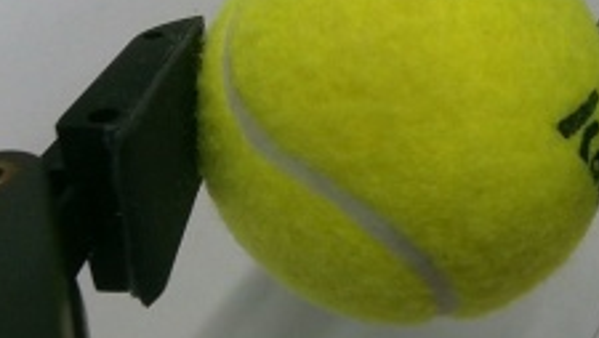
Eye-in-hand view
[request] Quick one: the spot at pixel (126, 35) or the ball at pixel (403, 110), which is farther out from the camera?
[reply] The more distant is the spot at pixel (126, 35).
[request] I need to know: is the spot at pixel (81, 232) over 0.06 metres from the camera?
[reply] Yes.
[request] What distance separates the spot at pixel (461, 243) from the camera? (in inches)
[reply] 2.5 inches.
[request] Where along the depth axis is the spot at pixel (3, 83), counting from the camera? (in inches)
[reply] Estimated at 7.1 inches.
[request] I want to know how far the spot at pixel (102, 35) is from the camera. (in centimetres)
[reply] About 18.8 centimetres.
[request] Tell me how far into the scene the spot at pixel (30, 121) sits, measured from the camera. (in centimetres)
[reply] 17.7 centimetres, roughly.
